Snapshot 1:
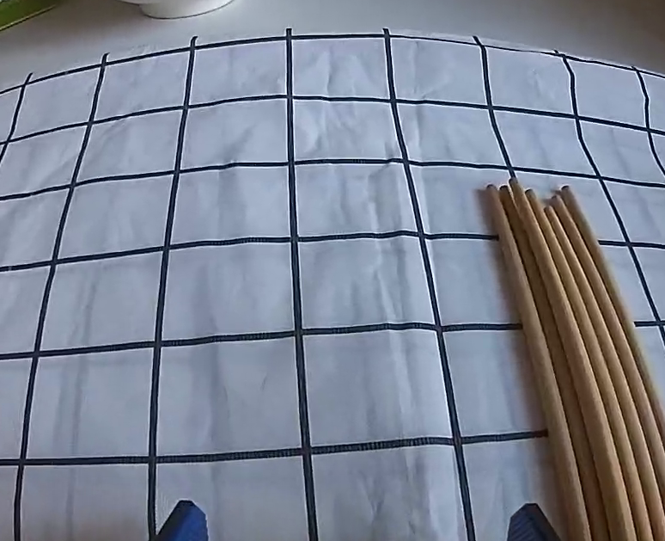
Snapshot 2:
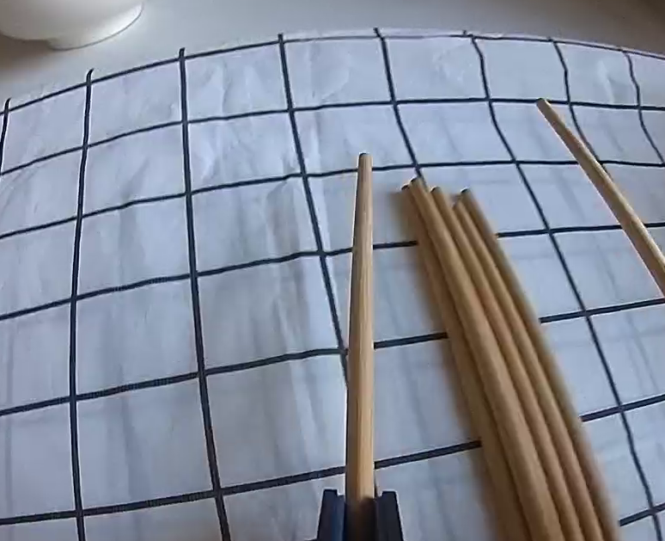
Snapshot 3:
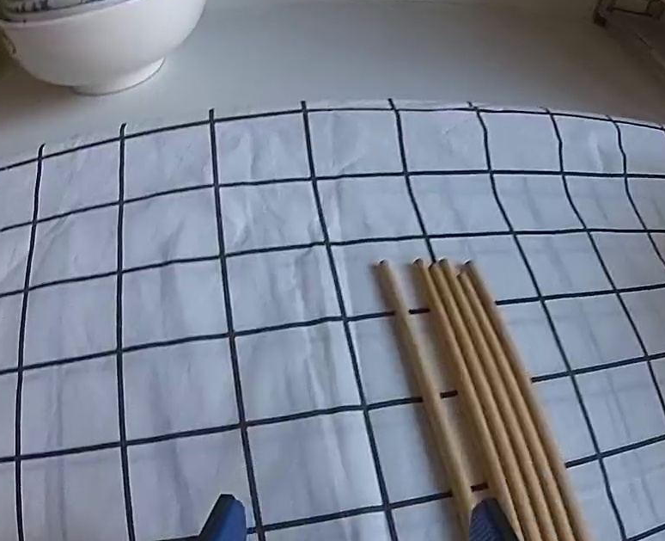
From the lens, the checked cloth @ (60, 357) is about 7.7 inches away.
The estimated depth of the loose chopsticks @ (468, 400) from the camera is 7.6 inches.
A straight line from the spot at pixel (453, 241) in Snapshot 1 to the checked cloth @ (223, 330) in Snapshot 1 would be 3.5 inches long.
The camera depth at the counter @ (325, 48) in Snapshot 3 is 13.6 inches.
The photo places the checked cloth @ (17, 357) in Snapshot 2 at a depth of 6.5 inches.
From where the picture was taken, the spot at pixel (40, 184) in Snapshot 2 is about 8.1 inches away.
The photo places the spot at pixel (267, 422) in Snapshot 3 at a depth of 7.3 inches.
